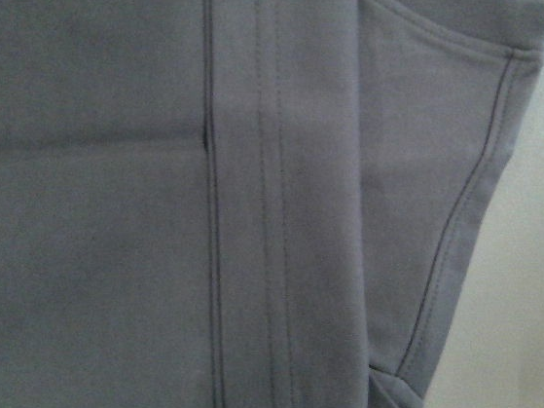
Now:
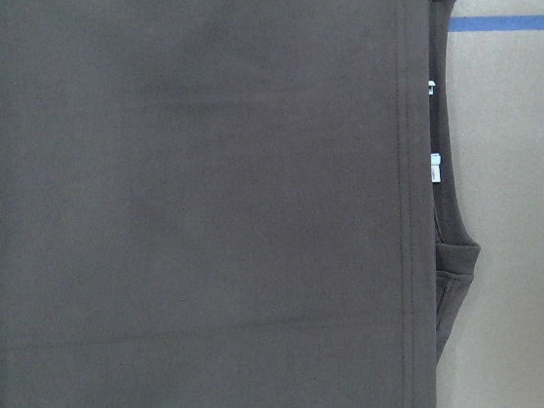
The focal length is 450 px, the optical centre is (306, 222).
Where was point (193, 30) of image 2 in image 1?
out of view
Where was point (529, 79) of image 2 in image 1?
out of view
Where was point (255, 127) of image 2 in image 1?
out of view
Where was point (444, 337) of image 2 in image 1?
[500, 160]
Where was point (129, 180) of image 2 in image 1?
out of view
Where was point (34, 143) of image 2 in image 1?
out of view
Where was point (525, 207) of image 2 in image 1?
out of view
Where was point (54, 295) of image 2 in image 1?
out of view
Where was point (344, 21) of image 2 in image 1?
out of view
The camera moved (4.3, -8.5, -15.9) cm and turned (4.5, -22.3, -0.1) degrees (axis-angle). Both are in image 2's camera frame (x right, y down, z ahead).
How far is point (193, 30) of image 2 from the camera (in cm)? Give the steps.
Match in image 1: out of view, so can't triangulate
Depth ≈ 32.3 cm
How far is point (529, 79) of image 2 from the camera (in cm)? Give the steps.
Match in image 1: out of view, so can't triangulate
Depth ≈ 29.3 cm
